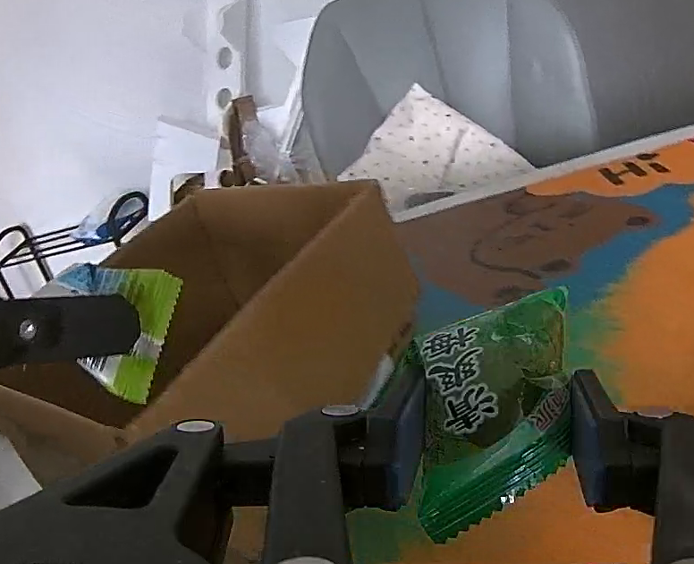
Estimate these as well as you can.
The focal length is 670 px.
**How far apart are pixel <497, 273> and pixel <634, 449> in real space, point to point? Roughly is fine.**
I'd say 35 centimeters.

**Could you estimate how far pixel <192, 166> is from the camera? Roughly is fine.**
179 centimeters, roughly.

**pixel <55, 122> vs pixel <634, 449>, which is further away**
pixel <55, 122>

